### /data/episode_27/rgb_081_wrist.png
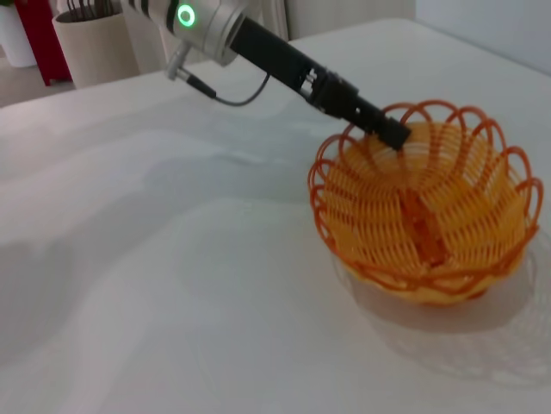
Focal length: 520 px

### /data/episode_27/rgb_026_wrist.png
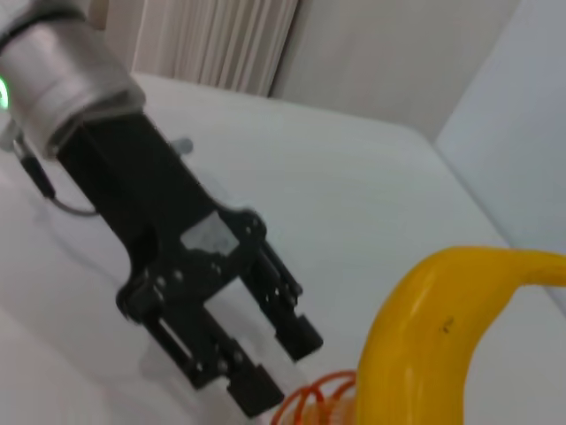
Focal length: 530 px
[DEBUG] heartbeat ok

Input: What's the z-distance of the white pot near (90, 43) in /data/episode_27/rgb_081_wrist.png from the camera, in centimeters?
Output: 200.2 centimeters
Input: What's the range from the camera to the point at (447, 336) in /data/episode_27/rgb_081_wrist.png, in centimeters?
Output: 28.1 centimeters
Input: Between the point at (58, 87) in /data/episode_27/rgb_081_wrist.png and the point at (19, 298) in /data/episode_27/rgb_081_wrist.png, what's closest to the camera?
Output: the point at (19, 298) in /data/episode_27/rgb_081_wrist.png
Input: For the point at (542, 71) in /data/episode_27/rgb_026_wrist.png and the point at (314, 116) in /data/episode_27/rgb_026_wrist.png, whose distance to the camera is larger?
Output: the point at (314, 116) in /data/episode_27/rgb_026_wrist.png
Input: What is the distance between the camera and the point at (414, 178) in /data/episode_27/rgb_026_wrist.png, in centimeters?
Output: 57.1 centimeters
